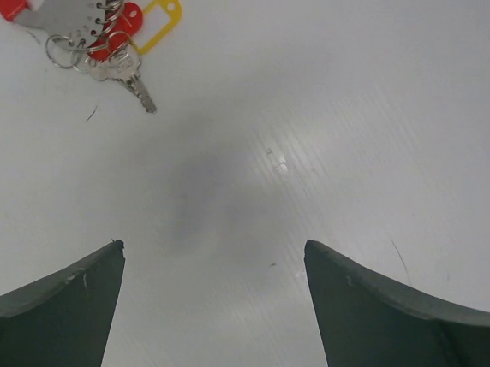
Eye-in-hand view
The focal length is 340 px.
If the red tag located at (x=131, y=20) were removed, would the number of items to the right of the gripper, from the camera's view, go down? No.
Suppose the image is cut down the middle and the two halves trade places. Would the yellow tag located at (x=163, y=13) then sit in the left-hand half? No.
